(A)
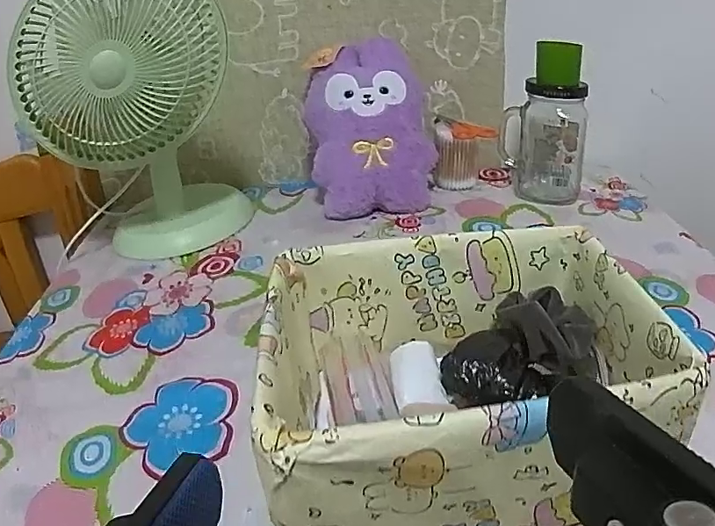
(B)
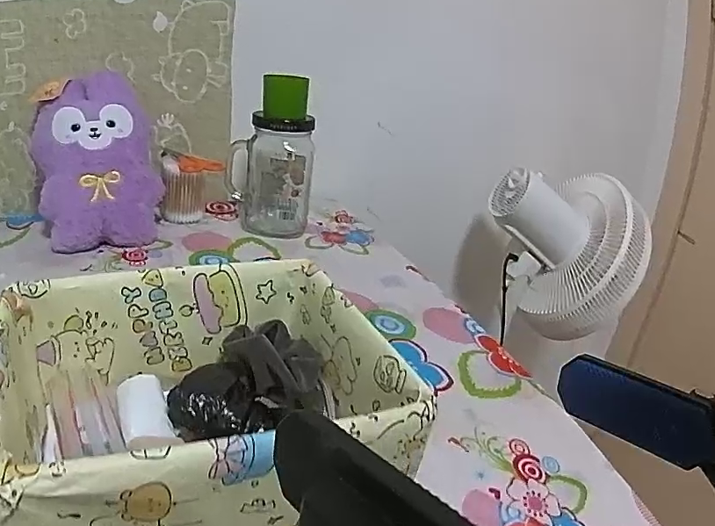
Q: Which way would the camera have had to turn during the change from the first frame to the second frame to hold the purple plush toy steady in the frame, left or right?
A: left
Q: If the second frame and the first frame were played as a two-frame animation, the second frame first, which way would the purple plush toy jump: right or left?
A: right
